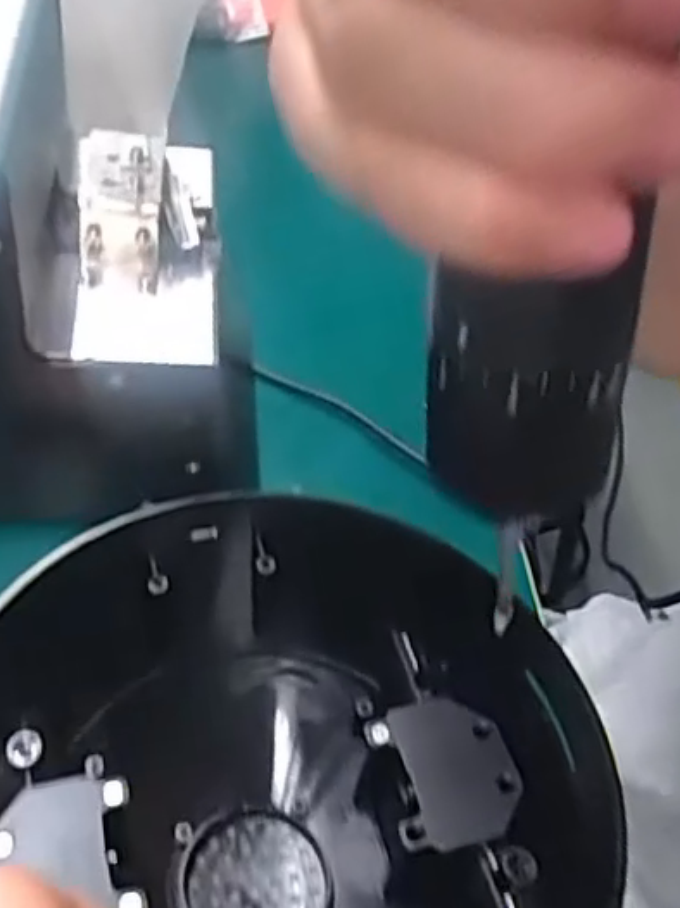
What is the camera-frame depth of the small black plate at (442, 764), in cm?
21.5
